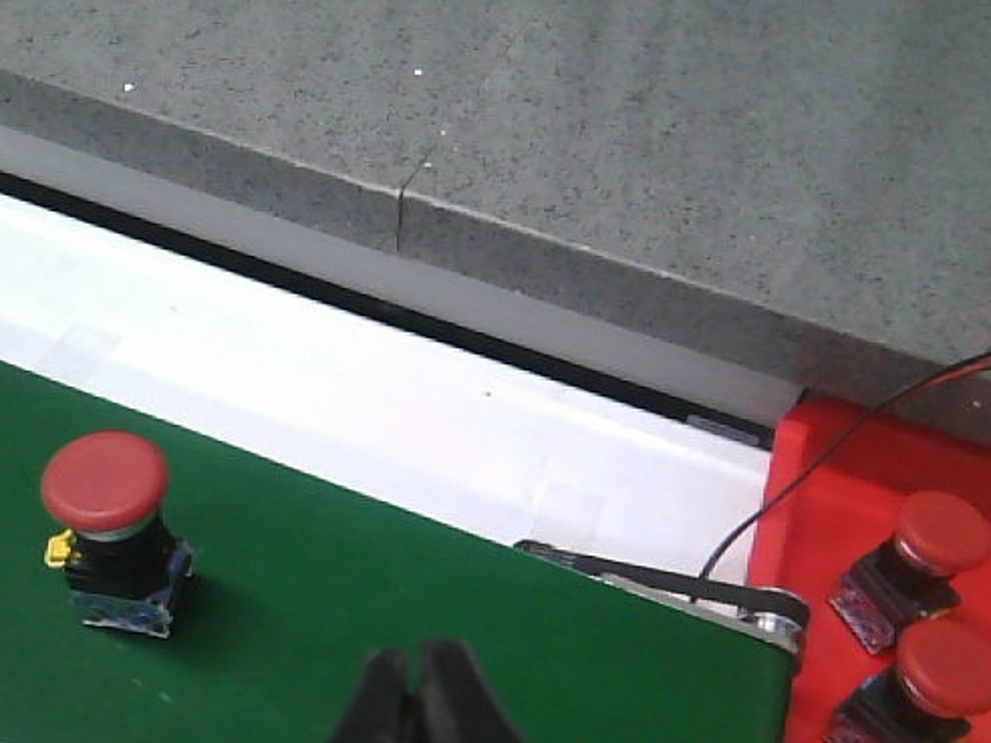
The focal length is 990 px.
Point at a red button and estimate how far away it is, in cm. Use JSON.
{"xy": [107, 478], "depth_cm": 30.0}
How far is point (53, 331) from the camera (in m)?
0.549
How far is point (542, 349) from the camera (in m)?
0.549
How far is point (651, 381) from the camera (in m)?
0.535
